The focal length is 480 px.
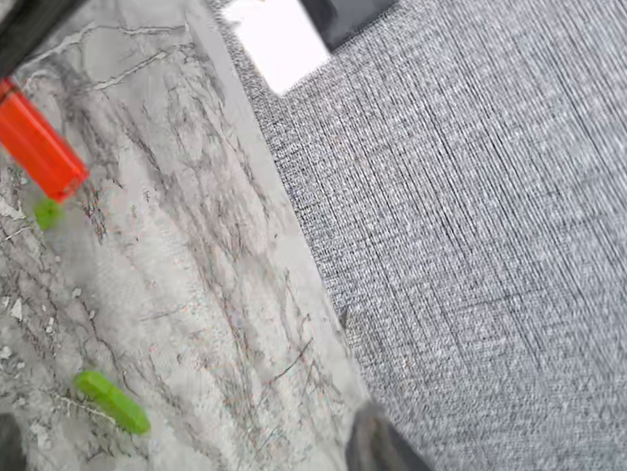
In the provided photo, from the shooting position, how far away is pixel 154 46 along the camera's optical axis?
0.514m

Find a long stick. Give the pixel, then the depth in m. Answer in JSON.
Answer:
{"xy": [112, 403], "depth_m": 0.318}

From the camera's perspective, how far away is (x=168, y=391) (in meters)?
0.384

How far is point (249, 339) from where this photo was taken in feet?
1.625

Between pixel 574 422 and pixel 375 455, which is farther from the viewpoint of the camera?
pixel 574 422

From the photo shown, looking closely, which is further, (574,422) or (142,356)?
(574,422)

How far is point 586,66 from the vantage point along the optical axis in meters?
0.560

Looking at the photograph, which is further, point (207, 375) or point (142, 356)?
point (207, 375)

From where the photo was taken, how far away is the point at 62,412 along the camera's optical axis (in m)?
0.300

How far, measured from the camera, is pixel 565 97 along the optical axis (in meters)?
0.572

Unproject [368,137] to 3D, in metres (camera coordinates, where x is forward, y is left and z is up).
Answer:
(0.648, -0.064, 0.121)

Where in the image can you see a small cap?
[49, 215]

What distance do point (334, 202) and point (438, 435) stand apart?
0.974 feet

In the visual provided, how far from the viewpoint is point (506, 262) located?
622 mm

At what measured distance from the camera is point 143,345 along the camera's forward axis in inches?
14.79

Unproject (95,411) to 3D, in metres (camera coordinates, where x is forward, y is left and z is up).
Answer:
(0.321, 0.153, -0.115)

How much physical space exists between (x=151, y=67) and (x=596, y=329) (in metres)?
0.545

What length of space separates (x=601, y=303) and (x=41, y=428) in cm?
55.9

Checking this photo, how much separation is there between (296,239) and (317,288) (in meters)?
0.064
